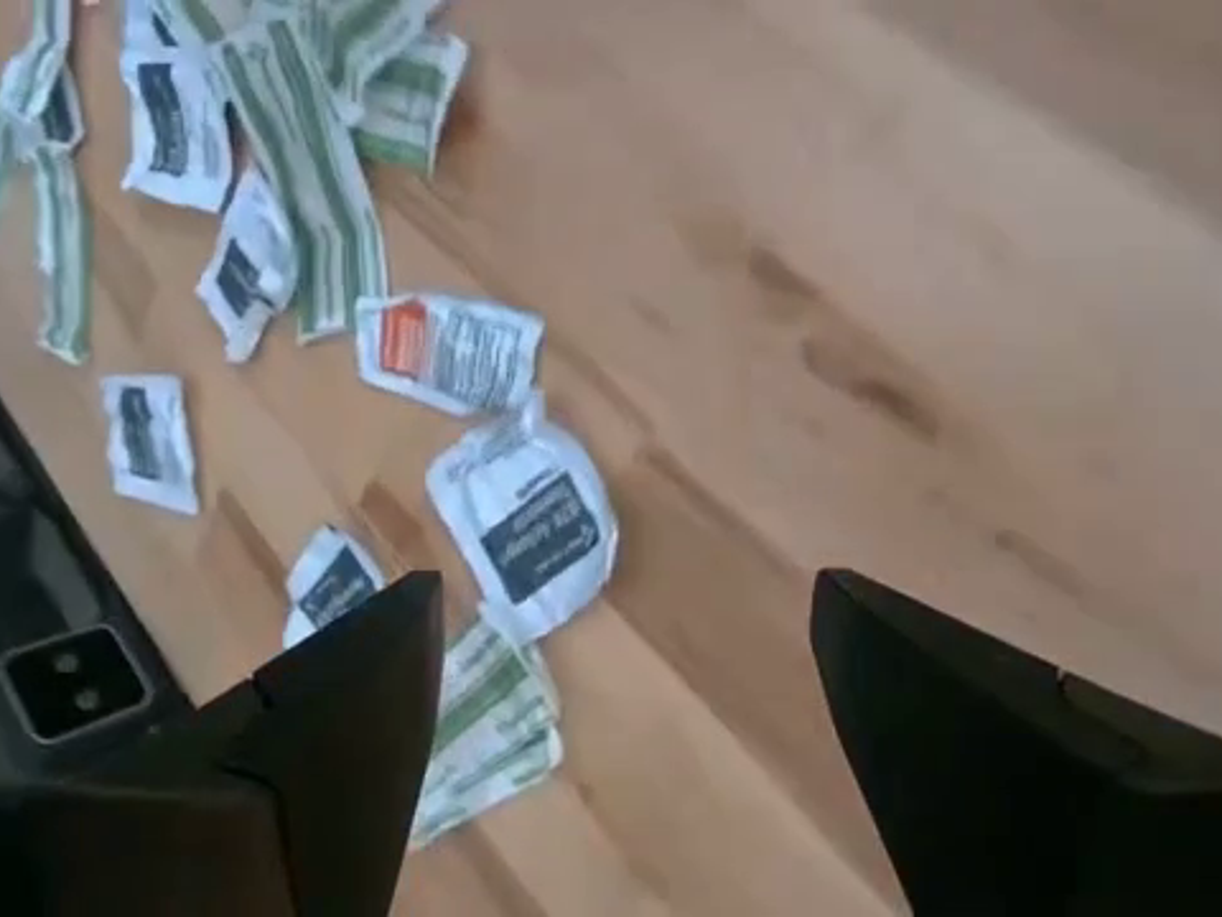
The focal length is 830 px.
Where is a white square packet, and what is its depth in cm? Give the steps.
Position in the image: (148, 457)
Opposite edges: (141, 375), (155, 502)
Span in pixels = √((155 - 141)² + (502 - 375)²) = 128 px
Real span ≈ 4.9 cm
Depth = focal length · real span / span in pixels = 830 · 4.9 / 128 = 31.8 cm
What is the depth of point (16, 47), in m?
0.33
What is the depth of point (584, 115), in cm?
18.6
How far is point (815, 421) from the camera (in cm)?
16.5
